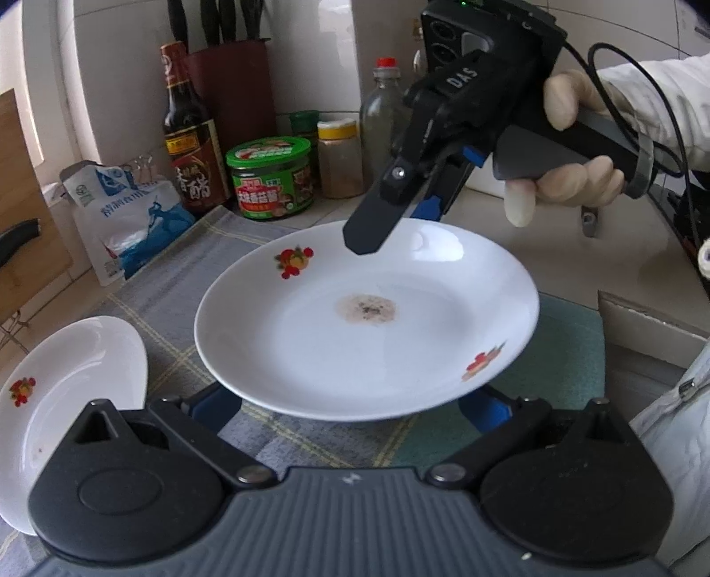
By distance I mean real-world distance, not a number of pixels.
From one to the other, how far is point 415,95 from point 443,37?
11.8 centimetres

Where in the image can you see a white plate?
(364,320)

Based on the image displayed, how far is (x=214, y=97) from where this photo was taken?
0.348 meters

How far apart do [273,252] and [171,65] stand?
1.020ft

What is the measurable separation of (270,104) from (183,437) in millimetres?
481

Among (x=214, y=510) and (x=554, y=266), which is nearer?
(x=214, y=510)

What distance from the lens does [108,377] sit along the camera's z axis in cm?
19.5

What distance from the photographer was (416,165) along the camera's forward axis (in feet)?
0.412

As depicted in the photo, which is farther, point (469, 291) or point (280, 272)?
point (280, 272)

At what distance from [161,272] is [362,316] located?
24.9cm

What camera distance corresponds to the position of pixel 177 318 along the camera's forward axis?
252 millimetres

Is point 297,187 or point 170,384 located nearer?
point 170,384

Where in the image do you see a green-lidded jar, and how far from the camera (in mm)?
[271,178], 347 mm

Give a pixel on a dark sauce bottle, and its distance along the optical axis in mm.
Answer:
(191, 147), 337 mm

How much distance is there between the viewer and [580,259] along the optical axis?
0.906 ft

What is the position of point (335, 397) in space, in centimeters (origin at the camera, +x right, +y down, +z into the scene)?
(-0.8, 4.4, 14.0)

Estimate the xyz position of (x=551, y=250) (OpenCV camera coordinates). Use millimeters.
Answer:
(204, -47, 292)

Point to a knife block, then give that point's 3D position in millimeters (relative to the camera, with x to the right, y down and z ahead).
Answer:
(231, 89), at (-166, -280, 357)

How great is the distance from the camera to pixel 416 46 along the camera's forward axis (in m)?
0.392

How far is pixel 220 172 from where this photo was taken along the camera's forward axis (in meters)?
0.379

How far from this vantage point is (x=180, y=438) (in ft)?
0.233
